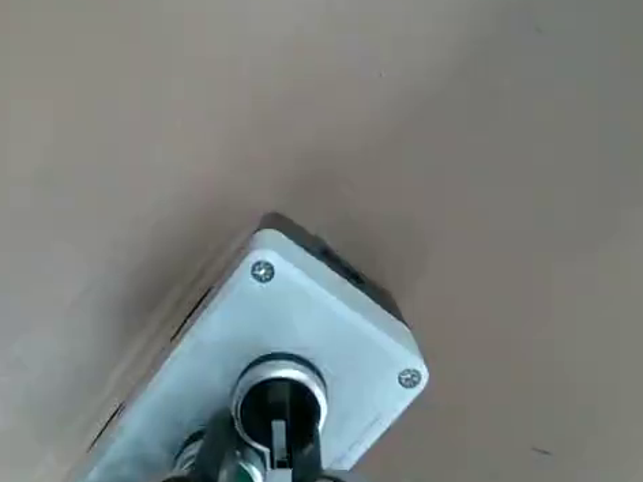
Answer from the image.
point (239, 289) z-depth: 6.2 in
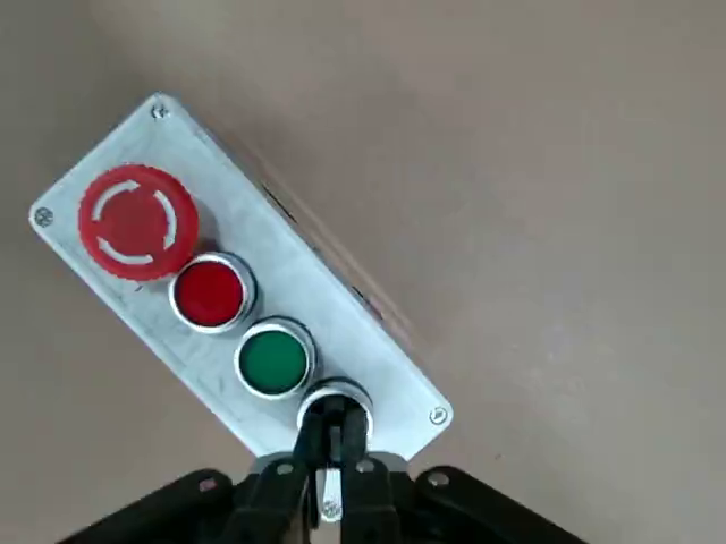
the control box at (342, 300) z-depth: 6.5 in
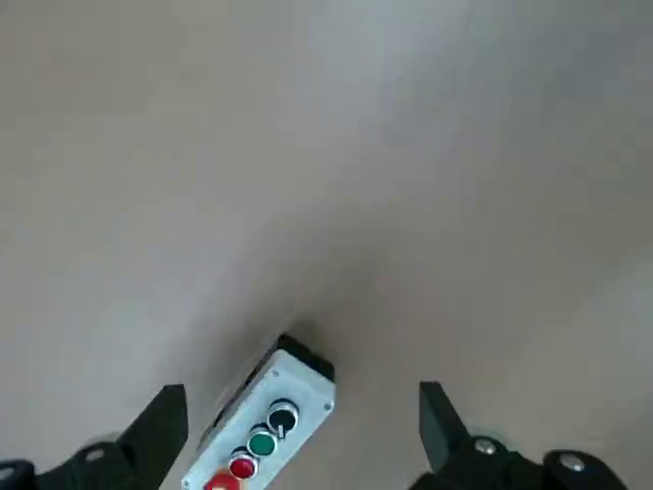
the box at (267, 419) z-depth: 14.0 in
